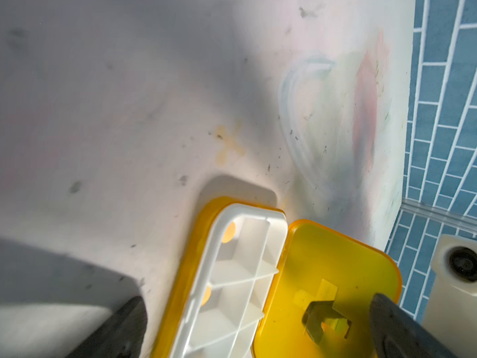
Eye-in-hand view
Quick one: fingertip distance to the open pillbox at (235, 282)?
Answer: 2.5cm.
